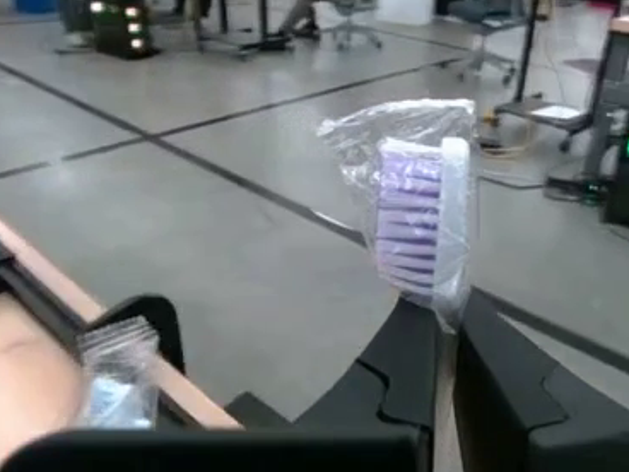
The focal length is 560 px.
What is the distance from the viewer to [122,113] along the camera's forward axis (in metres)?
3.489

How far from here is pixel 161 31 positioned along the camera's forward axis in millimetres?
5188

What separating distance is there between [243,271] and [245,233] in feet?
0.893

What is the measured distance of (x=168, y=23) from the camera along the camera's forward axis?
16.703 feet

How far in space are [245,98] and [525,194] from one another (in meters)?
2.013

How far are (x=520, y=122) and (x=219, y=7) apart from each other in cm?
286.2

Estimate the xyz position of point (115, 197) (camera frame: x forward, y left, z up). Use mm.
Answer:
(2562, 861, 171)

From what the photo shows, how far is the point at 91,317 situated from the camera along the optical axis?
47.8 centimetres

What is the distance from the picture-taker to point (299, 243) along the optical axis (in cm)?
227.9

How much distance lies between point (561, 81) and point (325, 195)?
8.379 ft

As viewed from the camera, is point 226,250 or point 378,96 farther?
point 378,96

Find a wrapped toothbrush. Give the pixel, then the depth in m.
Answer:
(424, 192), 0.096 m

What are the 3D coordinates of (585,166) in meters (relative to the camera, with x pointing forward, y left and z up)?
(2.778, -1.439, 0.368)

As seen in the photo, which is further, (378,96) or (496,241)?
(378,96)

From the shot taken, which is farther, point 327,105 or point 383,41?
point 383,41

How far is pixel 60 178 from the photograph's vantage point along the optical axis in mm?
2711

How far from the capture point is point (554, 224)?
2471 mm

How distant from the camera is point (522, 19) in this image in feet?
14.322
